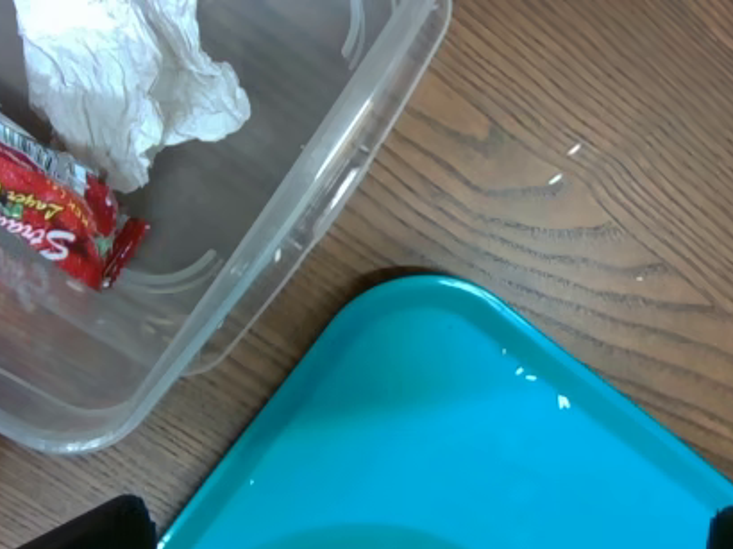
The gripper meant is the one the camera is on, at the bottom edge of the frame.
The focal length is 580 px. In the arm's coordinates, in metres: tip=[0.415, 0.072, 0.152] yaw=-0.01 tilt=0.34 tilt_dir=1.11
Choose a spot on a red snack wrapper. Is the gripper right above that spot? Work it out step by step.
Red snack wrapper: at (24, 181)
Spot straight below the gripper: (374, 350)
Gap right in the image: about -0.117 m
Gap up in the image: about 0.066 m
Image right, in the arm's axes = (cos(yaw), sin(yaw)) = (cos(-0.01), sin(-0.01)) = (1.000, -0.010)
Image up, in the arm's axes = (-sin(yaw), cos(yaw)) = (0.010, 1.000)
Move = gap right * image right + gap up * image up = -0.117 * (1.000, -0.010) + 0.066 * (0.010, 1.000) = (-0.116, 0.067) m
New position = tip + move = (0.415, 0.072) + (-0.116, 0.067) = (0.299, 0.139) m
Distance to move = sqrt((-0.116)^2 + 0.067^2) = 0.134 m
Lined up (within 0.02 m)? 0.134 >= 0.02, so no
